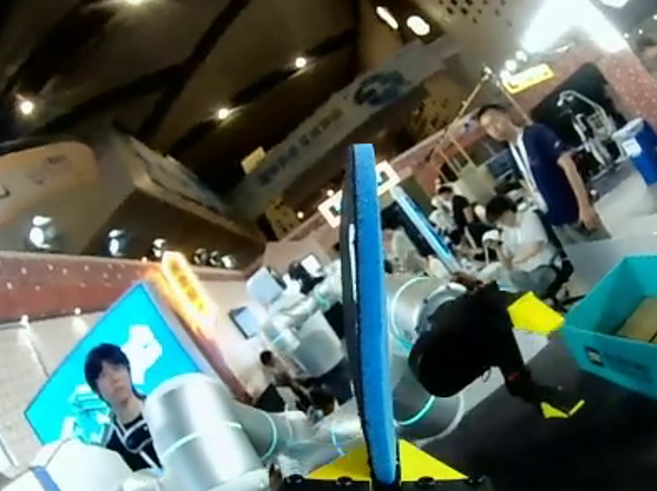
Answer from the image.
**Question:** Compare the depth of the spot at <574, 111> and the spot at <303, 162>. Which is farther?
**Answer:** The spot at <303, 162>.

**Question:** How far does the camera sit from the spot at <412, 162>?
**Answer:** 6.72m.

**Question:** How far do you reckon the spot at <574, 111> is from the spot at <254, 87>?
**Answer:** 5.76m.

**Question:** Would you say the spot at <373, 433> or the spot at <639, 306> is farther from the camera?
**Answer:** The spot at <639, 306>.

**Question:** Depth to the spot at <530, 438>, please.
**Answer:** 0.58m.

